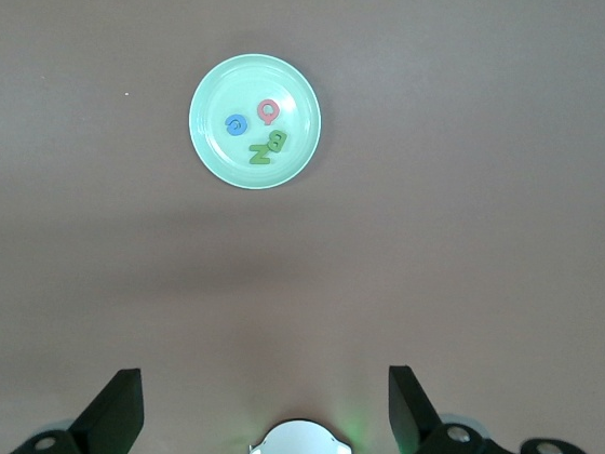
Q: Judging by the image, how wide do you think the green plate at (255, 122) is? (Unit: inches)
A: 7.9
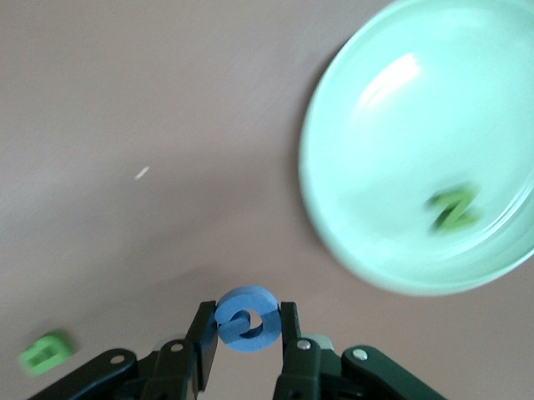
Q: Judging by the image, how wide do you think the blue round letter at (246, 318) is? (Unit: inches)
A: 1.1
